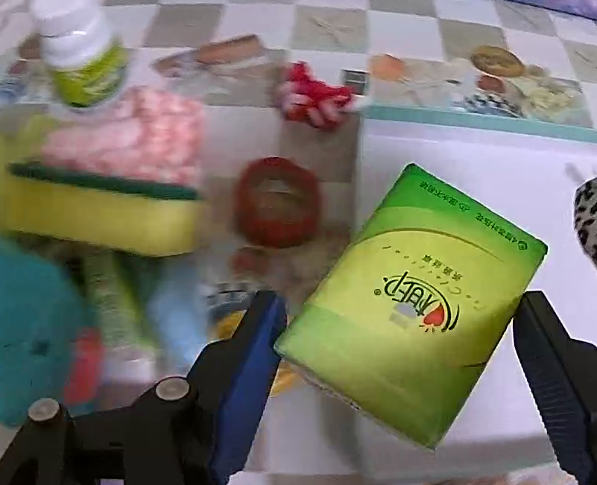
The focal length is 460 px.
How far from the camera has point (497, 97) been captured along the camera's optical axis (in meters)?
0.335

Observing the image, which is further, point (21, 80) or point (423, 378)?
point (21, 80)

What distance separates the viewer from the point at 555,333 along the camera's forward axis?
0.283 ft

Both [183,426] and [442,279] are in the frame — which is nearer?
[183,426]

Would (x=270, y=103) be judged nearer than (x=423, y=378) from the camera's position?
No

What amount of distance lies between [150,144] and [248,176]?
6.8 centimetres

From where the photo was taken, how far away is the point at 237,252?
11.20 inches

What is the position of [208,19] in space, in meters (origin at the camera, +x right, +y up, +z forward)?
(-0.088, 0.193, 0.369)

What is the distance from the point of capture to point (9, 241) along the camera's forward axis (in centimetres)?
19.6

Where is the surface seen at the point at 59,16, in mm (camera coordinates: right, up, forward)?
(-160, 133, 237)

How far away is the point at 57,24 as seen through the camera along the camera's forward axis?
9.52 inches

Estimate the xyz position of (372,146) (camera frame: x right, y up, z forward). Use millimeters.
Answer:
(51, 67, 311)

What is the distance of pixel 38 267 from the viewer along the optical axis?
188 millimetres

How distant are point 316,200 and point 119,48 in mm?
187

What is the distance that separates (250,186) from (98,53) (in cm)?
14.5

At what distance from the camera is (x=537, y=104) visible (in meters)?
0.333

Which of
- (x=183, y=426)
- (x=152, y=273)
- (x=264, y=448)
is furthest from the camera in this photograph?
(x=264, y=448)

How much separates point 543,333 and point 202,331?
0.166 metres

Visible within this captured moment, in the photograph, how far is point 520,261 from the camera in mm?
109

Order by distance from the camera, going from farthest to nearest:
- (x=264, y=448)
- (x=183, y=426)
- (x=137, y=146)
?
(x=137, y=146) > (x=264, y=448) > (x=183, y=426)

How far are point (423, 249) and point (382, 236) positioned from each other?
0.011 metres

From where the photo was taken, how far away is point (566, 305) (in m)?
0.263

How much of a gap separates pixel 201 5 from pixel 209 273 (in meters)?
0.257
